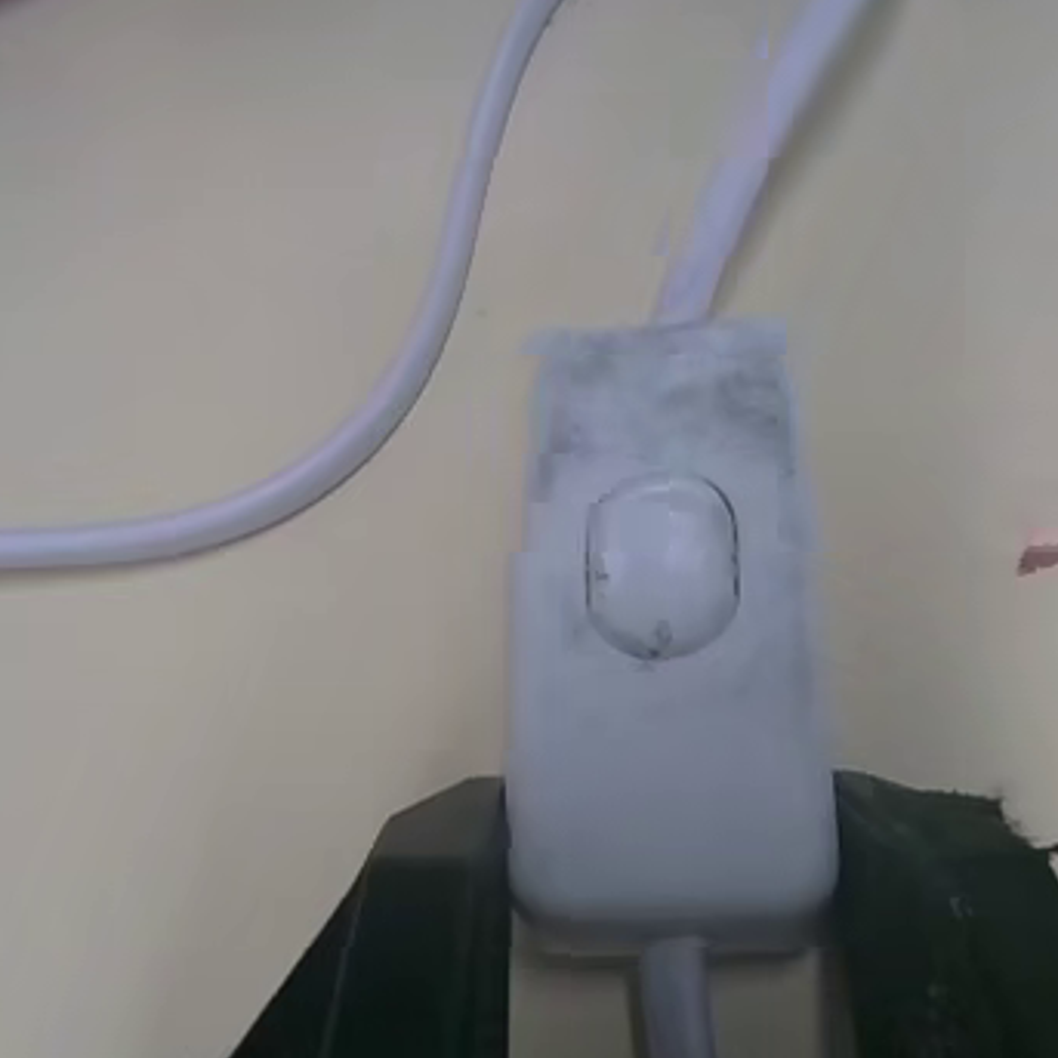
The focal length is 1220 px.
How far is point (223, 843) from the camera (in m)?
0.111
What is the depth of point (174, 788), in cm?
11.6
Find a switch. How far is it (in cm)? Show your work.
Pixel: (673, 624)
Endpoints: (584, 566), (738, 566)
Size in pixels = 738 − 584 = 154 px
Real size ≈ 1.3 cm
Distance = focal length × real size / size in pixels = 1220 × 1.3 / 154 = 10.3 cm
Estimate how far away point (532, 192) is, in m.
0.149
